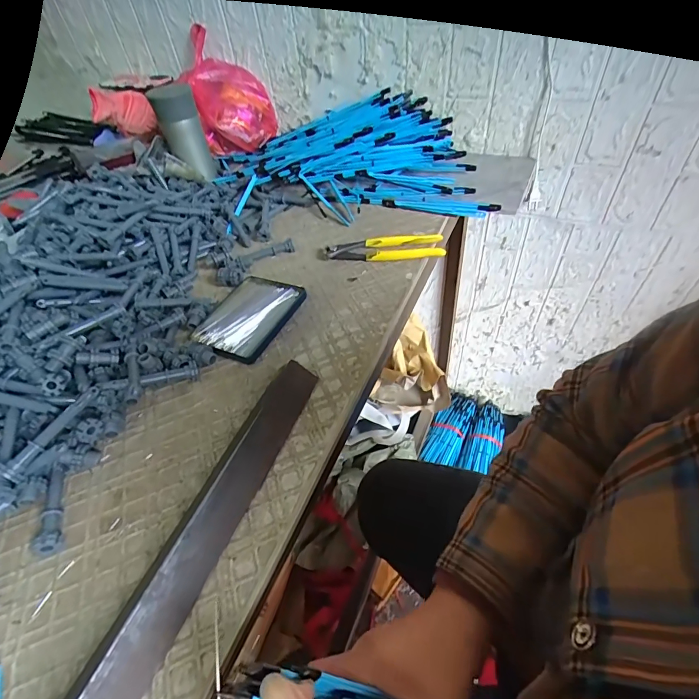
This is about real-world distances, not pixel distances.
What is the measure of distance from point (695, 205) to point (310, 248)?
2.098 ft

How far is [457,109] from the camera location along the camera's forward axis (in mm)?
665

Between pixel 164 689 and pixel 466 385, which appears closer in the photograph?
pixel 164 689

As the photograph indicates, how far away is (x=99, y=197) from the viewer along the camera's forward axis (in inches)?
23.18

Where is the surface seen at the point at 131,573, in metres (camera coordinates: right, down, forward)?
(-0.168, 0.172, 0.298)

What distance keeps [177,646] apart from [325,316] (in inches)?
13.17

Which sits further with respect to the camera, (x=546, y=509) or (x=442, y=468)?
(x=442, y=468)

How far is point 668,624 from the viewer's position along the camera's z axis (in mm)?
167

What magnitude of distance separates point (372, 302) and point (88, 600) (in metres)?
0.38

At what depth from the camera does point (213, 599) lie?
0.28 metres

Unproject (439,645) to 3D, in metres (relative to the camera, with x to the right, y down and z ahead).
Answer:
(0.058, 0.190, 0.248)

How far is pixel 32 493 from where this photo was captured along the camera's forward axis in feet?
1.11

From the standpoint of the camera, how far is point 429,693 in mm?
231

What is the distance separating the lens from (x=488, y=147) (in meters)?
0.71

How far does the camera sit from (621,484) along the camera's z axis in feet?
0.72

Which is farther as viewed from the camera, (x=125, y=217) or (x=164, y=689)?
(x=125, y=217)

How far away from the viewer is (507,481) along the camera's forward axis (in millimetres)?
313

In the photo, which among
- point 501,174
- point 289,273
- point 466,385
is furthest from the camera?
point 466,385

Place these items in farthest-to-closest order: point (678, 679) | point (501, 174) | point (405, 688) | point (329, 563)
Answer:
point (329, 563), point (501, 174), point (405, 688), point (678, 679)

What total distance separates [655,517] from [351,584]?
88.1 centimetres

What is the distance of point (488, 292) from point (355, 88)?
52.6cm

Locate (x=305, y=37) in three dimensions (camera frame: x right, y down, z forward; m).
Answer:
(-0.079, -0.551, 0.682)

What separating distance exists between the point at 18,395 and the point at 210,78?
68.4 centimetres
